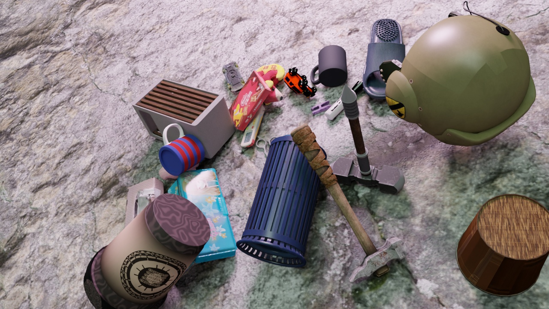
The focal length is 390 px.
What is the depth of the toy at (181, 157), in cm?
100.2
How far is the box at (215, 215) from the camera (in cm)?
89.8
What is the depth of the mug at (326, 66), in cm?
100.4
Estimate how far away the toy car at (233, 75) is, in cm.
110.9
